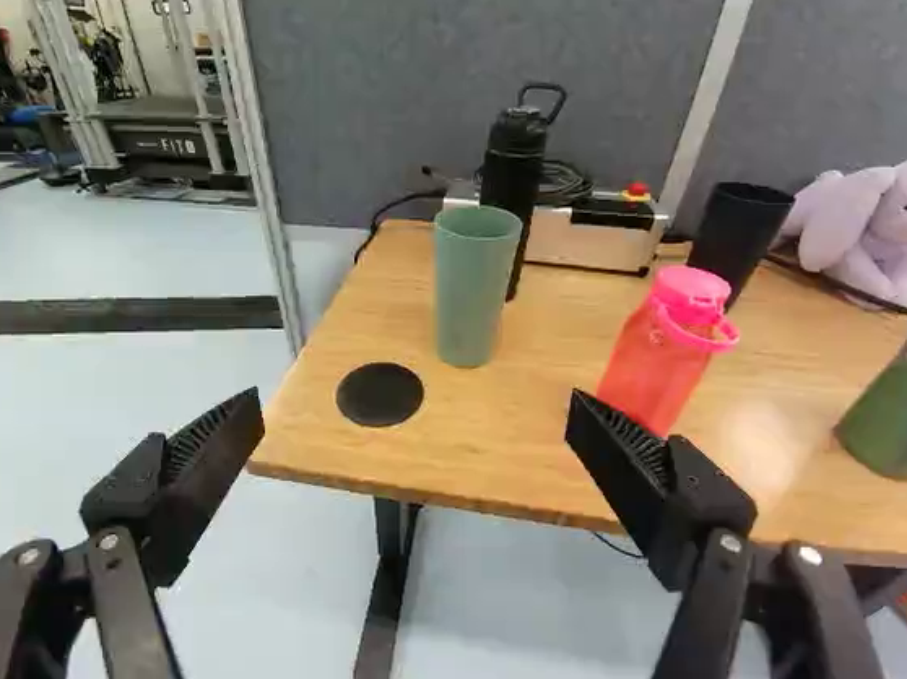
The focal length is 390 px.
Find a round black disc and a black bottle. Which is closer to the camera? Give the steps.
Round black disc: pixel (377, 395), depth ≈ 41.4 cm
Black bottle: pixel (511, 171), depth ≈ 46.9 cm
Depths: 41.4 < 46.9
Answer: round black disc
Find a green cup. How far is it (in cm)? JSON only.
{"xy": [472, 289], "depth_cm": 39.0}
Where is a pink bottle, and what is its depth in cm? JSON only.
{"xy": [670, 338], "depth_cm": 28.1}
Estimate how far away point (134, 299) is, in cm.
181.1
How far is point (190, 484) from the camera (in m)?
0.12
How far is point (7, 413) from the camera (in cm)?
124.1
